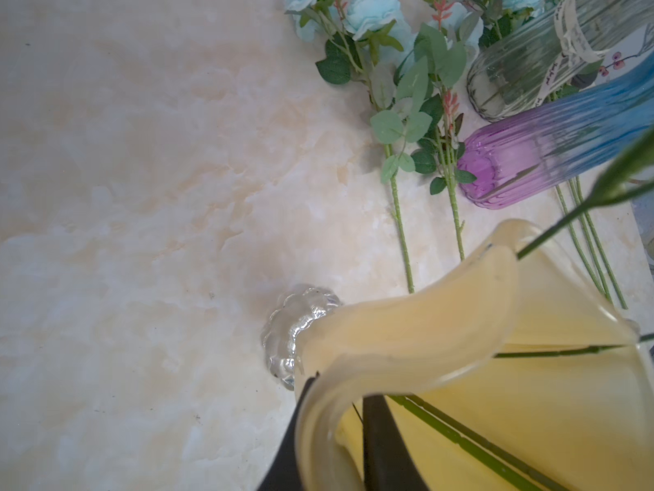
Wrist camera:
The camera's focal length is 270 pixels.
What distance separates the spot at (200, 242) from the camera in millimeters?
253
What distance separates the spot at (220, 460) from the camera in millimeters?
243
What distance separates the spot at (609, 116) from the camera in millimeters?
223
